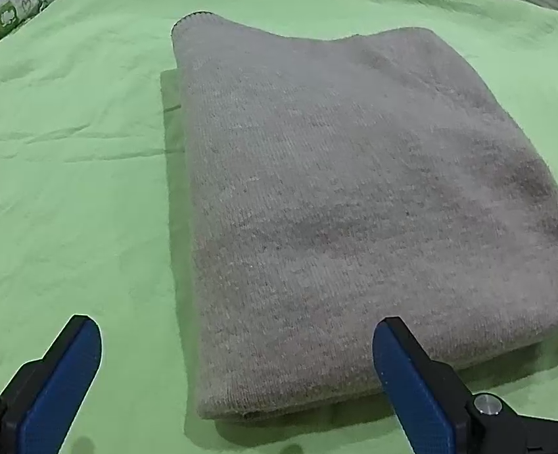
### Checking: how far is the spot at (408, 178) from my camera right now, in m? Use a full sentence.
The range from the camera to the spot at (408, 178) is 0.202 m.

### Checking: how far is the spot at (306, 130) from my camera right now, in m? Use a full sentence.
The range from the camera to the spot at (306, 130) is 0.215 m.

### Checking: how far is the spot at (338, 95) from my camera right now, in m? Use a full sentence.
The range from the camera to the spot at (338, 95) is 0.241 m.

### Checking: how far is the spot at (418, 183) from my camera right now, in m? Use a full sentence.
The range from the camera to the spot at (418, 183) is 0.201 m.

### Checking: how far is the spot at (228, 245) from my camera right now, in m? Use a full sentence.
The range from the camera to the spot at (228, 245) is 0.180 m.

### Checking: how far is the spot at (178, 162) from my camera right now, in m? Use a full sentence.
The range from the camera to the spot at (178, 162) is 0.284 m.

